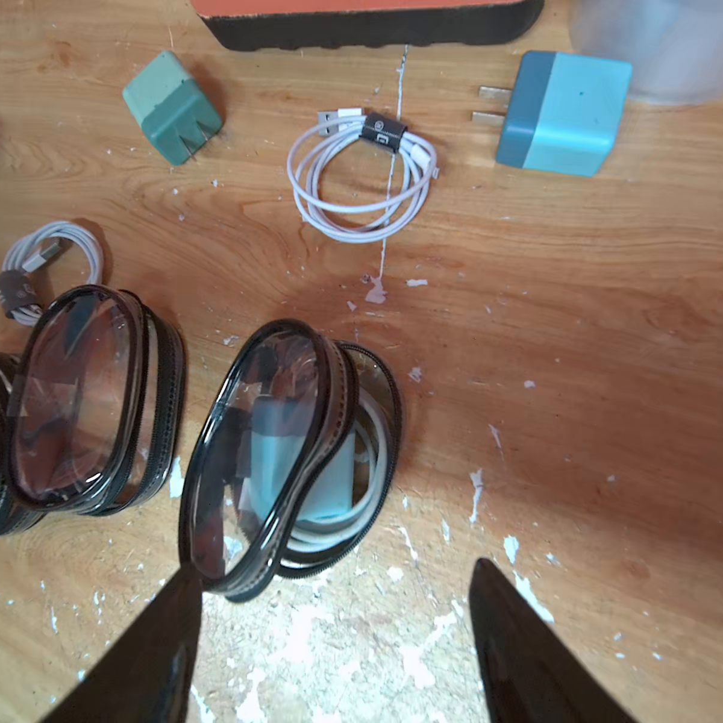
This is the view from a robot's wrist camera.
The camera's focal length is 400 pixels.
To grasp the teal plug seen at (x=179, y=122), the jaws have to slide left.
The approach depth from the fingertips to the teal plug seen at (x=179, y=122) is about 0.203 metres.
